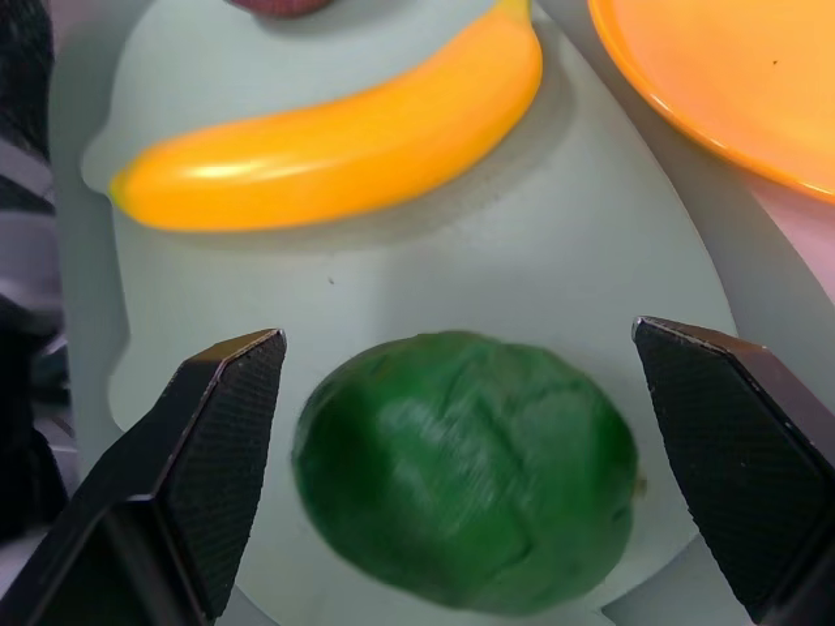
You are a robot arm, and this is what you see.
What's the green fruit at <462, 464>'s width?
Approximately 0.062 meters
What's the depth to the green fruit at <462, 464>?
Approximately 0.082 meters
